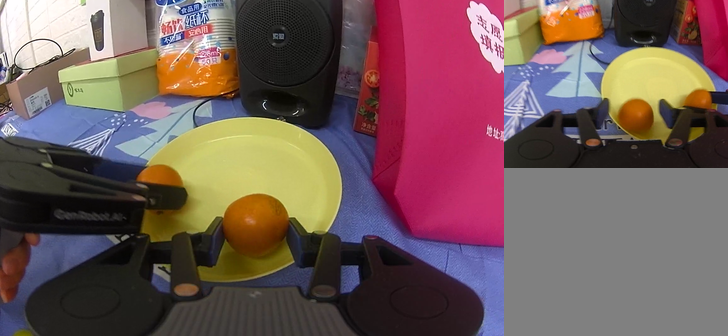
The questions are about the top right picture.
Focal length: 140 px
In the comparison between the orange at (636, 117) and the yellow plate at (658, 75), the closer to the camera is the orange.
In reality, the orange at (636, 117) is 1.8 inches wide.
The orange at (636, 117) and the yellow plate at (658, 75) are 4.4 inches apart.
